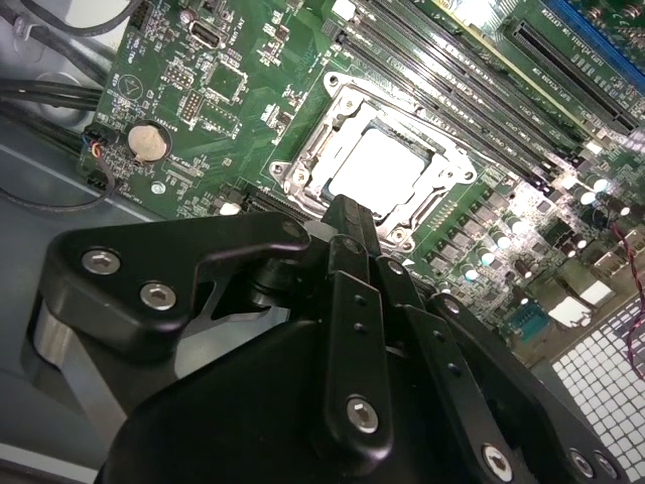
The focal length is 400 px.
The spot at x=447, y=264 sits 26.4 centimetres from the camera.
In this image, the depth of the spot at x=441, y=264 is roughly 25.7 centimetres.
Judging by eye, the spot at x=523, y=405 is 9.0 centimetres from the camera.
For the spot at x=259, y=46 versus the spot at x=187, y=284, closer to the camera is the spot at x=187, y=284.
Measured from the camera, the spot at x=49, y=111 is 22.5 centimetres away.
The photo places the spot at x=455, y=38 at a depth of 19.6 centimetres.
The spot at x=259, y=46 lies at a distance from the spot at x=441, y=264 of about 16.7 centimetres.
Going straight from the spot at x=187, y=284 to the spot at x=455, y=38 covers 18.5 centimetres.
